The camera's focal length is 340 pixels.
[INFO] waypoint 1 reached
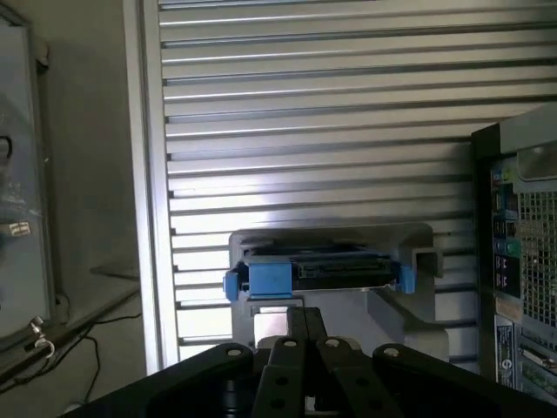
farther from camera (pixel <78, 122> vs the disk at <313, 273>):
Pixel <78, 122>.
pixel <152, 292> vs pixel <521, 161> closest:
Pixel <521, 161>.
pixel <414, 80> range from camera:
14.3 inches.
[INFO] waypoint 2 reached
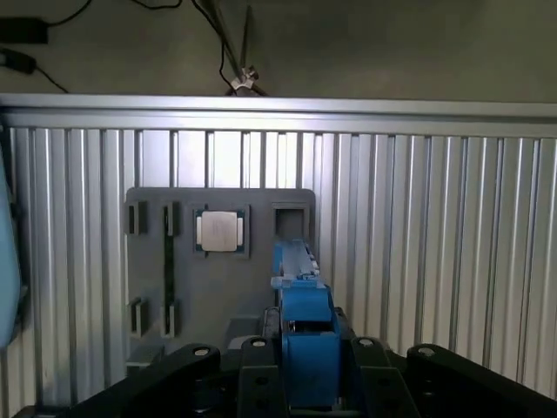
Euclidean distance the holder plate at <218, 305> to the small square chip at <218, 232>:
3.3 inches.
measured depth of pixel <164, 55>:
46.3 inches.
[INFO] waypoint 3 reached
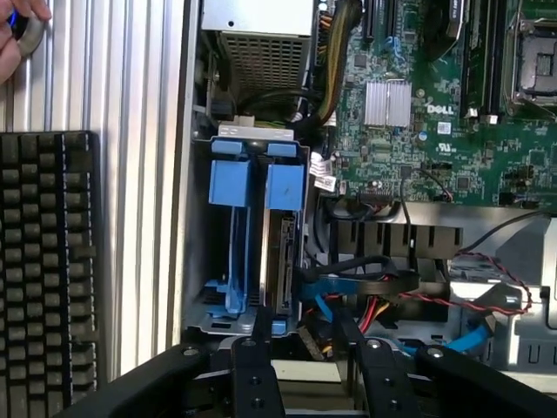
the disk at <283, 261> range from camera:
8.3 inches.
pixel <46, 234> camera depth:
12.9 inches.
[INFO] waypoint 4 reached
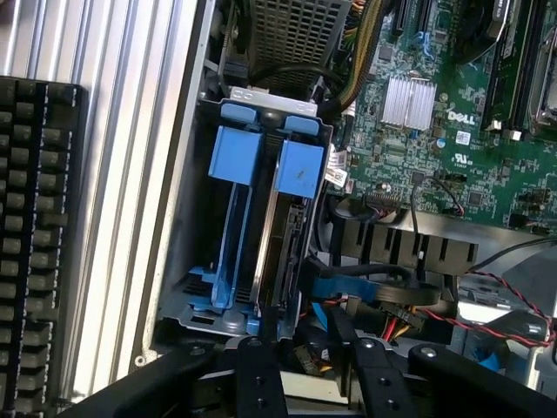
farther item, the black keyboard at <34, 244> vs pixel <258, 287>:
The black keyboard at <34, 244>.
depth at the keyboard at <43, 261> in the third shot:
13.1 inches.
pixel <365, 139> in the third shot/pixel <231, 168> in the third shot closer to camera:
Pixel <231, 168> in the third shot.
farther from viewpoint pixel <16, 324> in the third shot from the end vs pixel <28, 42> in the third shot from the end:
Pixel <28, 42> in the third shot from the end.
